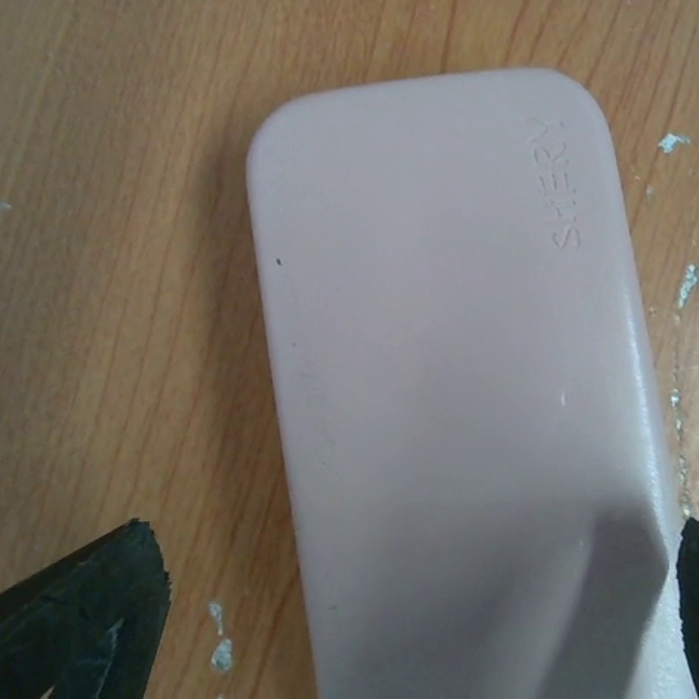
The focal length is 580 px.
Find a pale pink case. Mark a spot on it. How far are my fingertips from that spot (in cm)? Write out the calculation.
Where the fingertips would meet: at (418, 557), depth ≈ 9.5 cm
Pale pink case: at (485, 507), depth ≈ 10.0 cm
Ahead = object depth − fingertip depth = 10.0 − 9.5 = 0.5 cm
Right of the fingertips ≈ 1.2 cm
Down from the fingertips ≈ -0.7 cm
Distance = √(ahead² + right² + down²) = √(0.5² + 1.2² + (-0.7)²) = 1.5 cm
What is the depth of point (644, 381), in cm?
10.3
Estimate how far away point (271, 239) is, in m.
0.102
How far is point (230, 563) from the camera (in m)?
0.128
